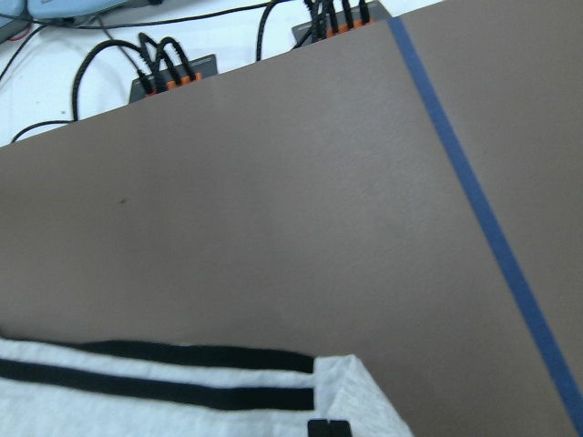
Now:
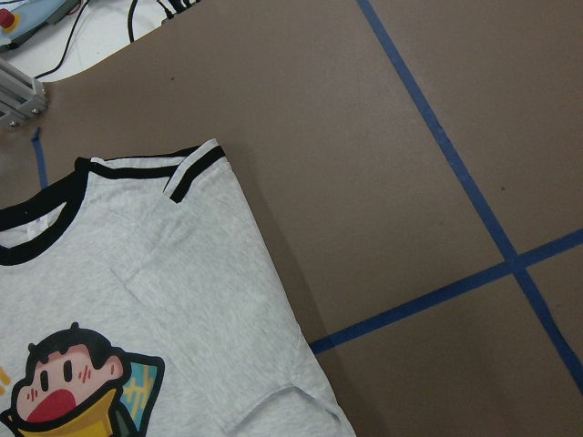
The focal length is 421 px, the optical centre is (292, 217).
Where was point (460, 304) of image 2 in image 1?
out of view
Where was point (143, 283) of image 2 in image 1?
out of view
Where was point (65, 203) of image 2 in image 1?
out of view
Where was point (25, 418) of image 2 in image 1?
out of view
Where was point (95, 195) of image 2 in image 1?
out of view
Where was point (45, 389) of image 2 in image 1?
out of view
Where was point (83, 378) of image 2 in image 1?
out of view
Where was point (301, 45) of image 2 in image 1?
[343, 195]
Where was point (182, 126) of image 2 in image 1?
[123, 290]
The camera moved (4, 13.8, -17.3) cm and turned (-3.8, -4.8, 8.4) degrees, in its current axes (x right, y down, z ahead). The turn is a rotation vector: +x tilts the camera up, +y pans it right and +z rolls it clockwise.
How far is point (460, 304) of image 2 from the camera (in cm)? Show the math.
Same point in image 1: out of view, so can't triangulate
Depth ≈ 32.2 cm
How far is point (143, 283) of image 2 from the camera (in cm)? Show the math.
Same point in image 1: out of view, so can't triangulate
Depth ≈ 40.0 cm
